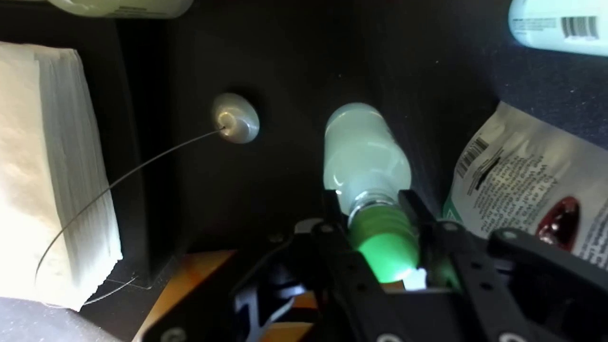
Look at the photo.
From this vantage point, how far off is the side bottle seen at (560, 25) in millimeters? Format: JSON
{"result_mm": 188}
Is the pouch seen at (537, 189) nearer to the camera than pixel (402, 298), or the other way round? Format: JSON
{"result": "pixel (402, 298)"}
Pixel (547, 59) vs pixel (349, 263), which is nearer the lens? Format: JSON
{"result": "pixel (349, 263)"}
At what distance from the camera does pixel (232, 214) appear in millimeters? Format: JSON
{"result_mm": 319}
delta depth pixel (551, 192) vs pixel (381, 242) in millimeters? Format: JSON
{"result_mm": 44}
